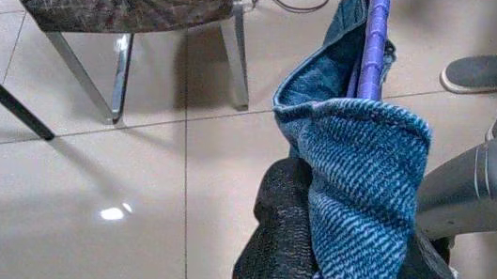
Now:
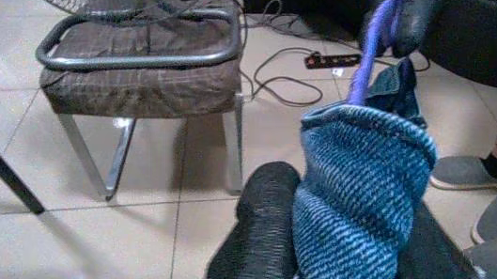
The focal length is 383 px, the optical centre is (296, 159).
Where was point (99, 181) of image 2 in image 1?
[103, 104]
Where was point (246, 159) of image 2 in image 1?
[251, 73]
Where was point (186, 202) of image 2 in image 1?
[193, 120]
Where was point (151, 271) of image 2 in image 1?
[166, 189]
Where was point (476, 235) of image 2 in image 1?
[491, 138]
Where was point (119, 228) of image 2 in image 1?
[130, 150]
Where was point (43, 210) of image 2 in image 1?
[53, 136]
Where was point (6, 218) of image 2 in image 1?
[18, 146]
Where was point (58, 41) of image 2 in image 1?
out of view
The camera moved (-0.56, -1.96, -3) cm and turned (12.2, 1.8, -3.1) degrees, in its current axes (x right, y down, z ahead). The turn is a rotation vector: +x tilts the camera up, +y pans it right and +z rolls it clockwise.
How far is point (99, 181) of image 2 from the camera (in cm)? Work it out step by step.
Match in image 1: (103, 104)
Lens distortion: small
With the camera's turn undone = (103, 104) rotated by (-12.2, -1.8, 3.1) degrees = (91, 175)
Disparity in x = 91 − 99 = -8 px, too small to triangulate
Estimated depth ≈ 99.9 cm
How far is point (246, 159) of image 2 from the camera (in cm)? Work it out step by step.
Match in image 1: (251, 73)
Lens distortion: small
With the camera's turn undone = (251, 73) rotated by (-12.2, -1.8, 3.1) degrees = (242, 153)
Disparity in y = 153 − 159 = -6 px, too small to triangulate
Estimated depth ≈ 122.7 cm
